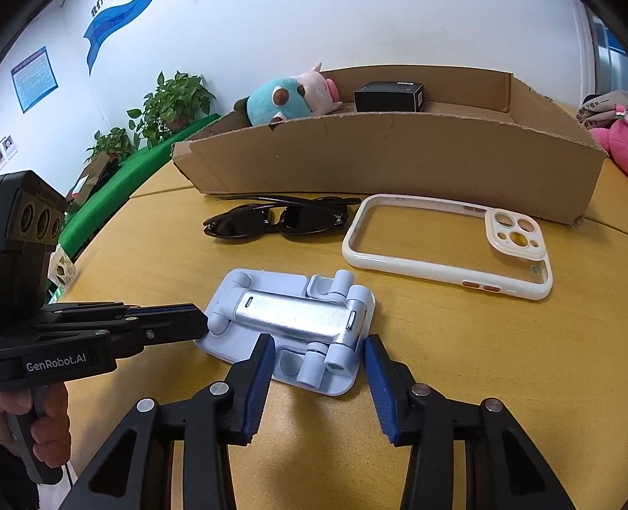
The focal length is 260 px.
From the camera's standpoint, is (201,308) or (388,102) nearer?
(201,308)

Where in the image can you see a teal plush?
[291, 98]

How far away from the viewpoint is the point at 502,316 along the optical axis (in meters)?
0.113

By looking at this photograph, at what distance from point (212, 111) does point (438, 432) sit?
147.4 centimetres

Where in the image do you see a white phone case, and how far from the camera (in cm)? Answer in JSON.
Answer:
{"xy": [449, 245], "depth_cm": 15.8}

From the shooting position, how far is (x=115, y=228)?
40.0cm

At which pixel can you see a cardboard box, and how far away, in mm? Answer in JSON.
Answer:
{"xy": [403, 162], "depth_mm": 172}

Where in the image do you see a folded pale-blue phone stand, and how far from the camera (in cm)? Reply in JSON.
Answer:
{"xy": [295, 324], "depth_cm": 11.8}

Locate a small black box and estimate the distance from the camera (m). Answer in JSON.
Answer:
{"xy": [388, 96], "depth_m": 0.326}

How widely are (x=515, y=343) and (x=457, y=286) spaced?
0.169 feet

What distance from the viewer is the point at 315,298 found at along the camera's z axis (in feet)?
0.425

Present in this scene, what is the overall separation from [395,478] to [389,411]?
0.053 metres

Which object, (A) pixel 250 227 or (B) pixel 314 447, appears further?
(A) pixel 250 227

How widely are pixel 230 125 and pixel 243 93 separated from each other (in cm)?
89.8

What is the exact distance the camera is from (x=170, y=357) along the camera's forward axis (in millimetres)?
155

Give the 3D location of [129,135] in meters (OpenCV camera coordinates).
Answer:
(-1.493, -1.010, 1.487)

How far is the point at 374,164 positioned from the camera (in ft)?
0.608

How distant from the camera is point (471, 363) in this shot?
10.3cm

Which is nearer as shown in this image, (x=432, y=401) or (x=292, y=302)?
(x=432, y=401)

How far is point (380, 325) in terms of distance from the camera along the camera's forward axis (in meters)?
0.134

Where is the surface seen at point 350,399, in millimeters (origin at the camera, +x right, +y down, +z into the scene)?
(18, 71, 110)

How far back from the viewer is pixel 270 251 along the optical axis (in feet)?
0.669
